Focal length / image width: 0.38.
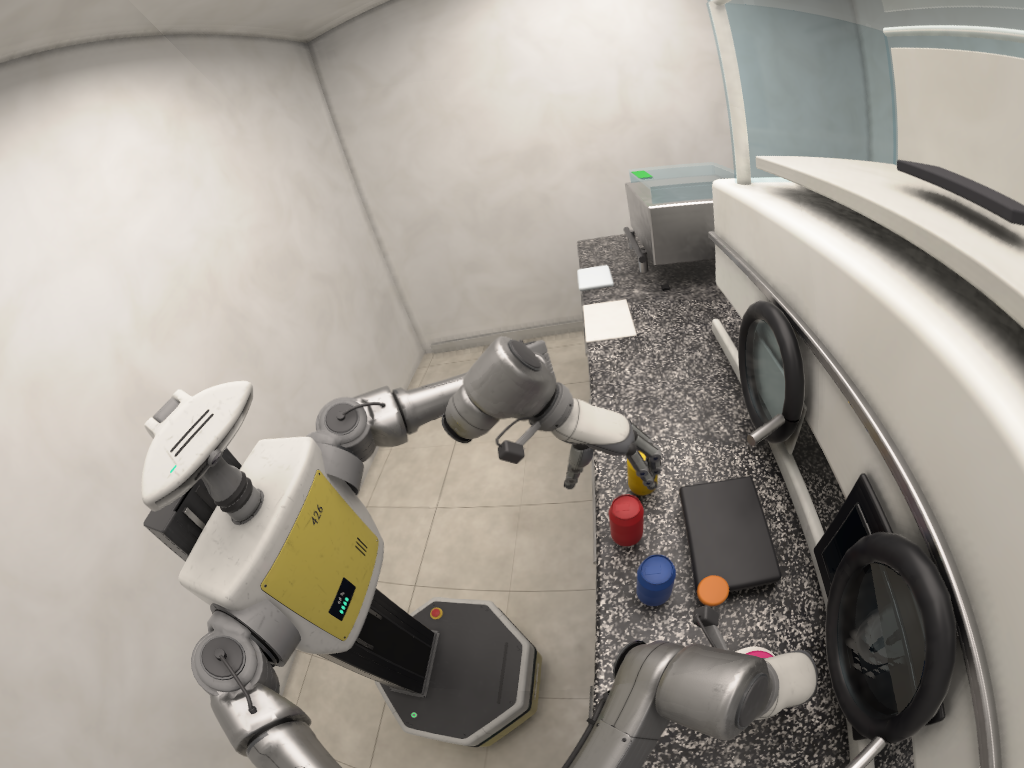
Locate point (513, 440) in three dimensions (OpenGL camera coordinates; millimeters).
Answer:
(8, -318, -2190)

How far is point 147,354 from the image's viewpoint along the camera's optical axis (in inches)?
37.91

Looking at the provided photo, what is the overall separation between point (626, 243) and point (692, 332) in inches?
35.44

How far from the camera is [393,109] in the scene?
203.8cm

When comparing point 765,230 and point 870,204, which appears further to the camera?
point 765,230

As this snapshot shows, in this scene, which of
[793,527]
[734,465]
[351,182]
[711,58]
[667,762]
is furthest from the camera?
[351,182]

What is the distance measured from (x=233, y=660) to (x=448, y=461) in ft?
6.18

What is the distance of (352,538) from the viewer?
0.59 m

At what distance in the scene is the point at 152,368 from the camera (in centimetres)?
98.3

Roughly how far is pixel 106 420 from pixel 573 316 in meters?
2.83

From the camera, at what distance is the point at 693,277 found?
4.522ft

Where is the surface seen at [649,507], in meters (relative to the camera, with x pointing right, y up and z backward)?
(0.265, -0.238, -0.697)

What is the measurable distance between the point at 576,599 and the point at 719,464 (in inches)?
37.95

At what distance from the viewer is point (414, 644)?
39.21 inches

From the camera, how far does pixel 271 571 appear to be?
0.41 m

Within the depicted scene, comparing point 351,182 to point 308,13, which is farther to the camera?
point 351,182

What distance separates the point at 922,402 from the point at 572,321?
269.3 centimetres

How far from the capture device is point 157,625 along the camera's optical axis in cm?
76.3

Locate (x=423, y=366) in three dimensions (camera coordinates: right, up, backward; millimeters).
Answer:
(-715, 141, -3104)

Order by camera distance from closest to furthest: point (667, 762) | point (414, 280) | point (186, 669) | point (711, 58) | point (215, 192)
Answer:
point (667, 762), point (186, 669), point (215, 192), point (711, 58), point (414, 280)

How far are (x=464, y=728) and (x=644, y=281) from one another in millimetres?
1694

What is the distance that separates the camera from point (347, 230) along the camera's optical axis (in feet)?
7.52

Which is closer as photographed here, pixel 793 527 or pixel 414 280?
pixel 793 527
